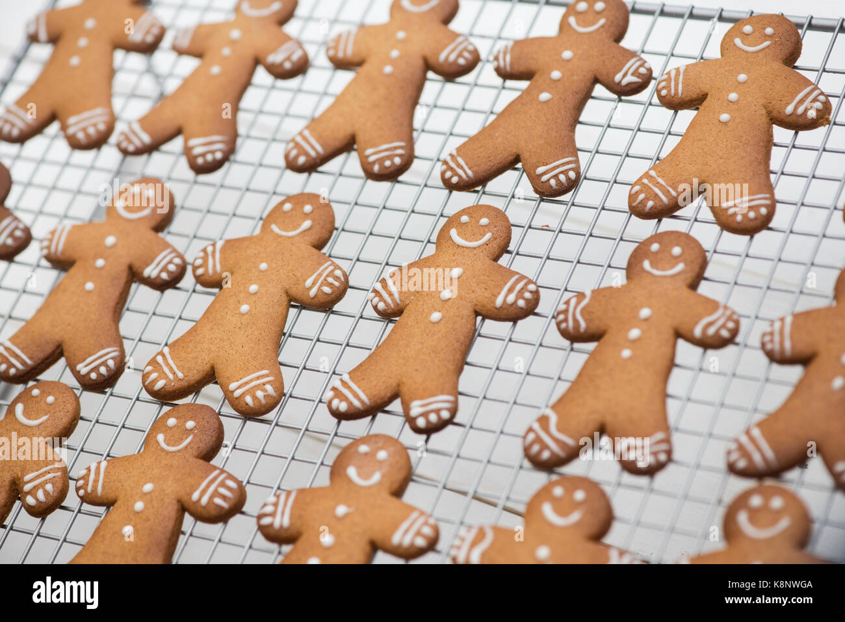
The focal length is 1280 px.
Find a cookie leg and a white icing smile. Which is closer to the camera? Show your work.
Cookie leg: at (321, 140), depth ≈ 59.9 cm
White icing smile: at (757, 529), depth ≈ 45.7 cm
Depths: 45.7 < 59.9
Closer: white icing smile
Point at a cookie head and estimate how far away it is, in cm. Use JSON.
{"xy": [571, 508], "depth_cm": 47.5}
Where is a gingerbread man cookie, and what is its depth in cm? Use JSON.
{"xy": [632, 354], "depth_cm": 50.2}
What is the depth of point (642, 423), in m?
0.49
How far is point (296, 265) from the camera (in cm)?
56.3
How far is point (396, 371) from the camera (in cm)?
52.0
